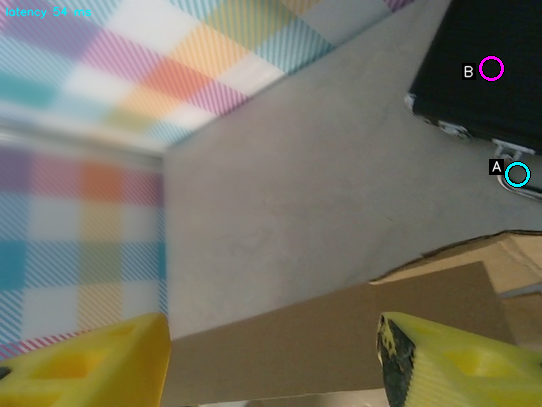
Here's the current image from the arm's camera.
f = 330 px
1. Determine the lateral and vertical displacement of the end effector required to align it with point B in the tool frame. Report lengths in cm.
18.7 cm right, then 5.3 cm up
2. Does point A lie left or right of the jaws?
Right
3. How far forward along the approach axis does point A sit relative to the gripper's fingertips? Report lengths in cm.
22.5 cm
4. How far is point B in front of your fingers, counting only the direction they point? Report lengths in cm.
23.4 cm
